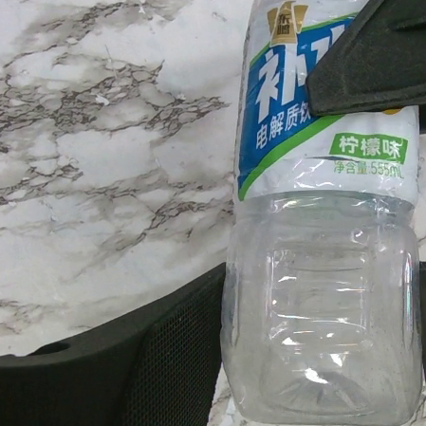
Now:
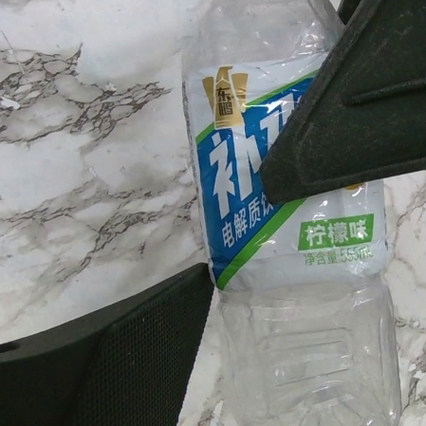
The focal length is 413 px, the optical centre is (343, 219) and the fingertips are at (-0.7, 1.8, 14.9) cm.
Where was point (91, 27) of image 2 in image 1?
[173, 48]
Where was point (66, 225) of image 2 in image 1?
[130, 203]
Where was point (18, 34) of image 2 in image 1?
[117, 48]
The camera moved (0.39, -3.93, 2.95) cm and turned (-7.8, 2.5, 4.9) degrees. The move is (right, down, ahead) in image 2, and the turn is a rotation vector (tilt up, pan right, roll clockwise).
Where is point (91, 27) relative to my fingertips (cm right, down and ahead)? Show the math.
Match in image 1: (173, 48)
Lens distortion: small
With the camera's turn undone = (173, 48) rotated by (7.8, -2.5, -4.9) degrees = (121, -9)
Parallax in y = -9 - 27 = -36 px
Pixels from centre = -9 - 219 = -228 px
Depth = (focal length × move down - pixels from centre × move ahead) / parallax = (413 × (-3.93) - (-228) × 2.95) / (-36) = (-1623.09 - (-672.6)) / (-36) = -950.49 / (-36) = 26.4 cm
Right of the camera ≈ -16.4 cm
Down from the camera ≈ -12.4 cm
Offset = (right, down, depth) - fingertips = (-16.4, -12.4, 26.4) - (-0.7, 1.8, 14.9) = (-15.7, -14.2, 11.5) cm
Between the fingers? no
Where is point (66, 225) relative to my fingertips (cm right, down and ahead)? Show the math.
Match in image 1: (130, 203)
Lens distortion: small
With the camera's turn undone = (130, 203) rotated by (7.8, -2.5, -4.9) degrees = (101, 165)
Parallax in y = 165 - 225 = -60 px
Pixels from centre = 165 - 219 = -54 px
Depth = (focal length × move down - pixels from centre × move ahead) / parallax = (413 × (-3.93) - (-54) × 2.95) / (-60) = (-1623.09 - (-159.3)) / (-60) = -1463.79 / (-60) = 24.4 cm
Right of the camera ≈ -16.6 cm
Down from the camera ≈ 0.3 cm
Offset = (right, down, depth) - fingertips = (-16.6, 0.3, 24.4) - (-0.7, 1.8, 14.9) = (-15.9, -1.5, 9.5) cm
Between the fingers? no
